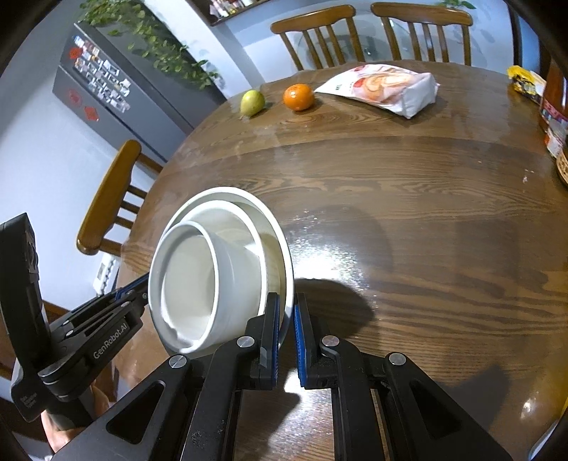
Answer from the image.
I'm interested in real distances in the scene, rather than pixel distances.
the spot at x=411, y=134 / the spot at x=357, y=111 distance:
11.0 centimeters
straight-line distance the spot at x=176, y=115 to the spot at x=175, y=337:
131.1 centimeters
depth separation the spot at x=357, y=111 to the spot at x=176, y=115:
70.1 centimeters
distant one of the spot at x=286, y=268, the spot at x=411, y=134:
the spot at x=411, y=134
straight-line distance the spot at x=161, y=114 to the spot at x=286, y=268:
132.3 centimeters
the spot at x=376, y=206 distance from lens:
23.0 centimeters
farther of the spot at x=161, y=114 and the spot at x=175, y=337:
the spot at x=161, y=114
